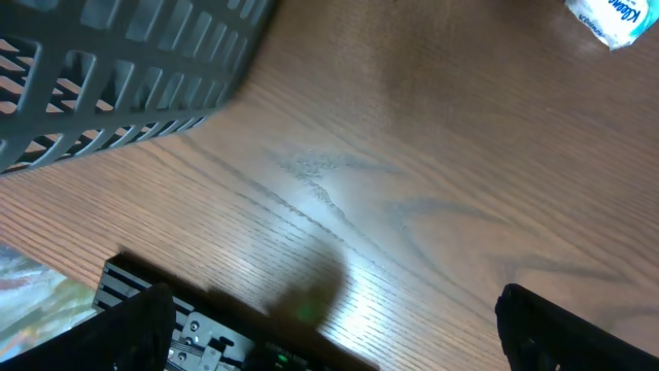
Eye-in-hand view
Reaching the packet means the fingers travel 20 cm right, 7 cm up and 19 cm forward.
